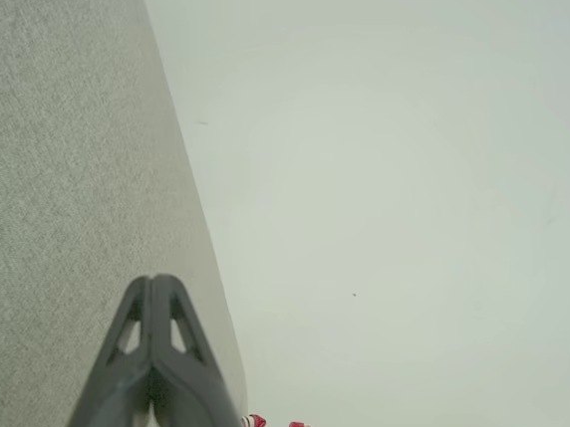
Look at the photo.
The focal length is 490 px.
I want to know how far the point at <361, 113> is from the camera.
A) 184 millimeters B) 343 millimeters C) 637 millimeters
C

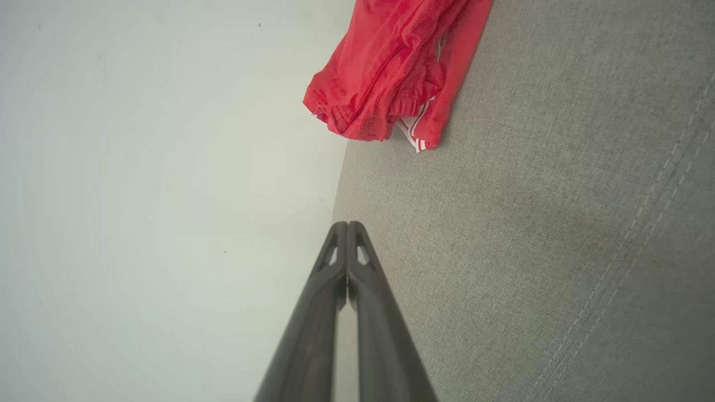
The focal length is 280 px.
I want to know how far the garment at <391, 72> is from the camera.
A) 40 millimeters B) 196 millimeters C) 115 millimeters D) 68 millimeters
B

